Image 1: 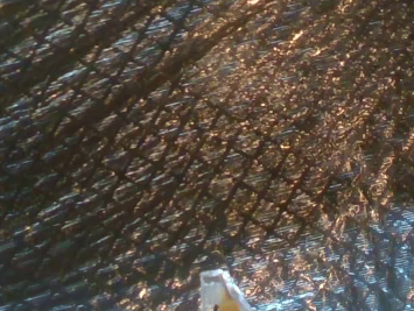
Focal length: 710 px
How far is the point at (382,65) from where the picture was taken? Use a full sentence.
From the viewpoint of this photo, the point at (382,65) is 9.7 inches away.

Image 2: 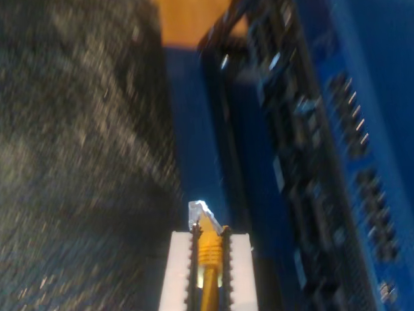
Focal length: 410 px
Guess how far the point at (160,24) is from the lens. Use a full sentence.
The image puts the point at (160,24) at a depth of 21.6 inches.

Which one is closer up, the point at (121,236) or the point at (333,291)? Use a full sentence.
Weighing the point at (121,236) against the point at (333,291) for camera distance, the nearer is the point at (333,291).

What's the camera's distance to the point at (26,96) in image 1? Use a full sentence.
The distance between the lens and the point at (26,96) in image 1 is 9.6 inches.

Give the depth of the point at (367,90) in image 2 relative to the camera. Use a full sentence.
The depth of the point at (367,90) in image 2 is 14.7 inches.

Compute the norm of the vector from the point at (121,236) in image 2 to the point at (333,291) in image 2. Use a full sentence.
The estimated distance from the point at (333,291) in image 2 to the point at (121,236) in image 2 is 9.2 inches.

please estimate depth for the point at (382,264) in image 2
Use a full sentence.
The distance from the camera to the point at (382,264) in image 2 is 14.2 inches.

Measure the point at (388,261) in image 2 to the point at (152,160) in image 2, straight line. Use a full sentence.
In the real scene, the point at (388,261) in image 2 and the point at (152,160) in image 2 are separated by 11.0 inches, point to point.

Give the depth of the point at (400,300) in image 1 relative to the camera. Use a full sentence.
From the lens, the point at (400,300) in image 1 is about 10.2 inches away.

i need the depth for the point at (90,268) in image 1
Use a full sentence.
The point at (90,268) in image 1 lies at roughly 10.0 inches from the camera.

